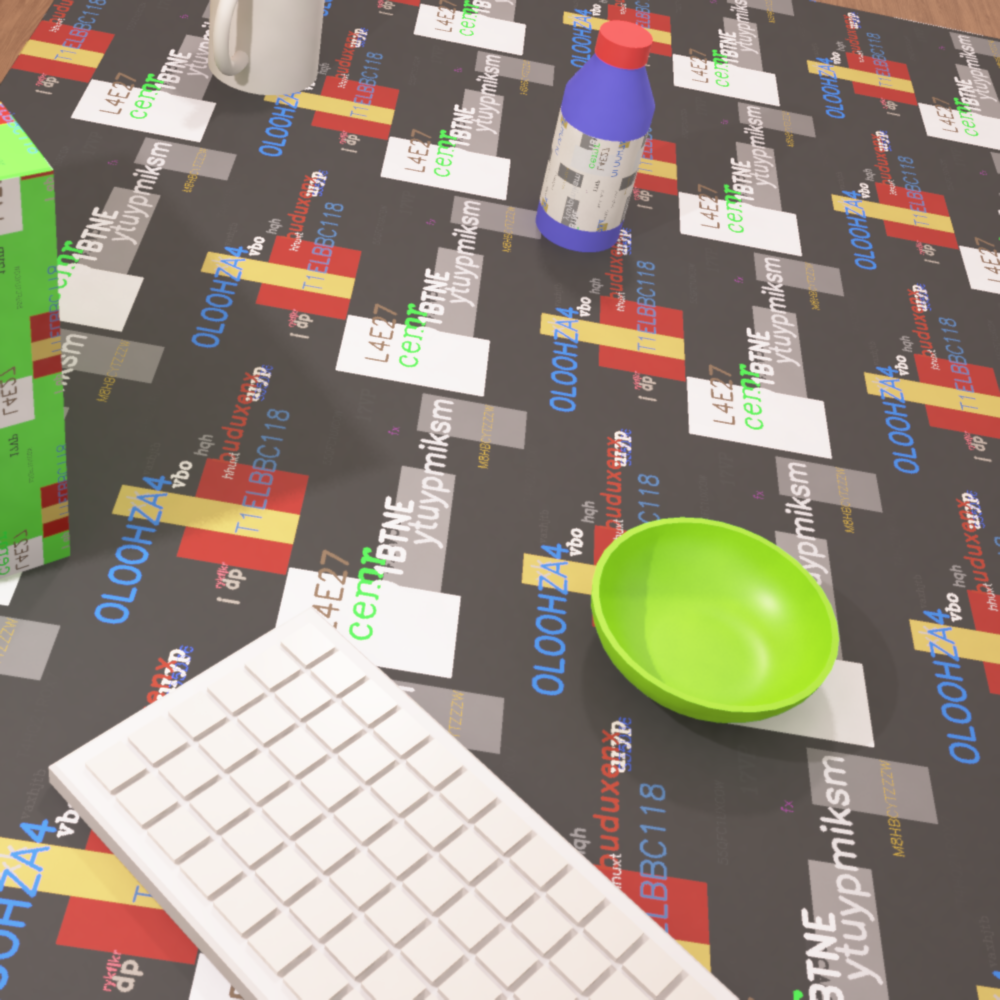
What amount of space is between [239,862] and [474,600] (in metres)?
0.176

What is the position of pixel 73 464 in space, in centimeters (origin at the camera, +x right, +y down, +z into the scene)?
(-19.8, -1.6, 67.4)

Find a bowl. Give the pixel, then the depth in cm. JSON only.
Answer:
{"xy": [713, 620], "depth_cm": 67.0}

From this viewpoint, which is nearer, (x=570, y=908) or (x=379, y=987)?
(x=379, y=987)

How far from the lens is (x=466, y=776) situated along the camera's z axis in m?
0.570

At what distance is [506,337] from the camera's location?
79.9 centimetres

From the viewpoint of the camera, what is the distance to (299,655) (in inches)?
23.52

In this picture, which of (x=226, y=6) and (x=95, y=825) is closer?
(x=95, y=825)

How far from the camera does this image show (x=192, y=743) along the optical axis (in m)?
0.562

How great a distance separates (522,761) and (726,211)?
1.520 ft

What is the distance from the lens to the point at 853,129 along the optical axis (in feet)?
3.416

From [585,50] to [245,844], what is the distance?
0.708m

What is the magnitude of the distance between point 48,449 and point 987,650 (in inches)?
17.26

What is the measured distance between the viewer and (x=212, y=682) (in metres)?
0.584

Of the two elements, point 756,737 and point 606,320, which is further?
point 606,320

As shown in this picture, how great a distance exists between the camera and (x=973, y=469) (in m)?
0.790

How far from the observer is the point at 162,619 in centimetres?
61.9

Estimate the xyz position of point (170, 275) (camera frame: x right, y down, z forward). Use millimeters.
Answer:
(-178, -121, 786)
